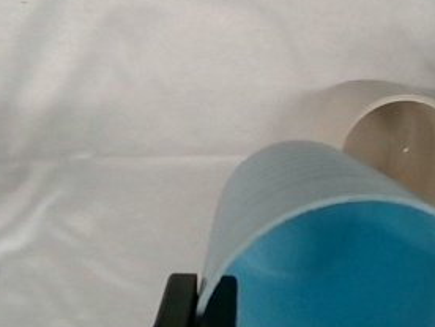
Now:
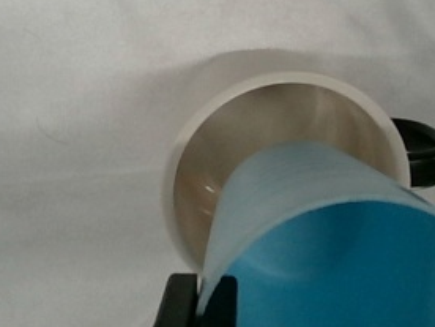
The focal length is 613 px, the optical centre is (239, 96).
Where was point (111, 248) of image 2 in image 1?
hidden
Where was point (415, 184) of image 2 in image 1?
out of view
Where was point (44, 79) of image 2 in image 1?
[237, 90]
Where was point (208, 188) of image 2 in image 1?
hidden
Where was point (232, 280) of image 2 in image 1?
on the gripper
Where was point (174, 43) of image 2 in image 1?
[319, 73]
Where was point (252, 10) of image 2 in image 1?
[368, 55]
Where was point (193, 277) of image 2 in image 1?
on the gripper
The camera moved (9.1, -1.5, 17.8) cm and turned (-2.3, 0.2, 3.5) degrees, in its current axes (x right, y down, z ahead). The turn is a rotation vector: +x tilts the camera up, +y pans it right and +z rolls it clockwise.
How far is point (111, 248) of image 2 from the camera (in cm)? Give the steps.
Match in image 1: hidden, so can't triangulate
Depth by eye ≈ 31.8 cm
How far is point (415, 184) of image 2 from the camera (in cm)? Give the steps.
Match in image 1: out of view, so can't triangulate
Depth by eye ≈ 27.4 cm
